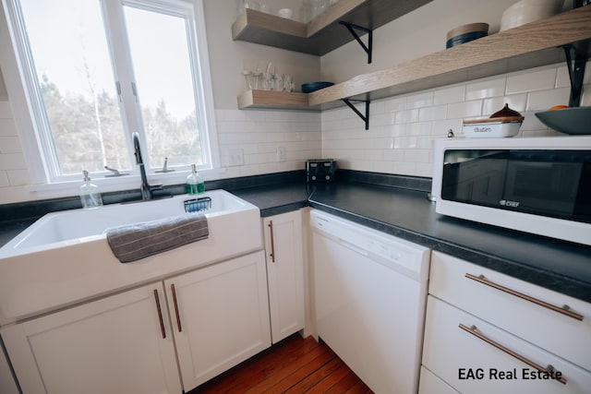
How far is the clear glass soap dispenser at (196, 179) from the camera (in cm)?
152.3
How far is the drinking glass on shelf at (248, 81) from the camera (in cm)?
163.8
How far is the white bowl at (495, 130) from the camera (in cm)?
83.1
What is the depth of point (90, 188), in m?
1.286
